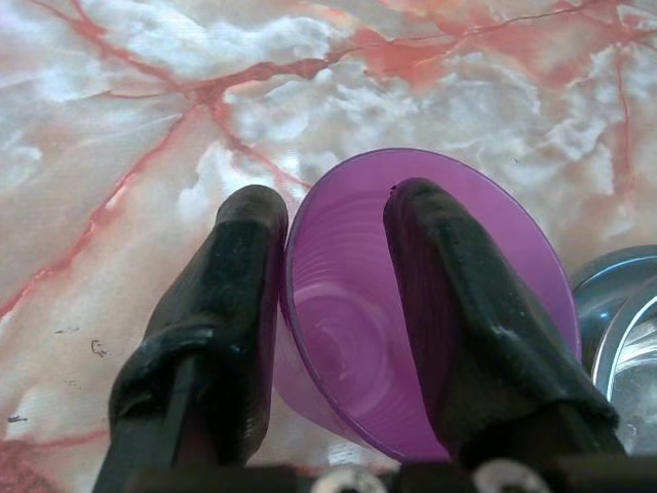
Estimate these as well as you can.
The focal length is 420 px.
The camera depth at the point at (x=101, y=79) is 218 mm.
Of the translucent purple cup near (x=345, y=319) and the point at (x=616, y=65), the camera is closer to the translucent purple cup near (x=345, y=319).
The distance from the point at (x=459, y=153) to the translucent purple cup near (x=345, y=319) is 124 mm.
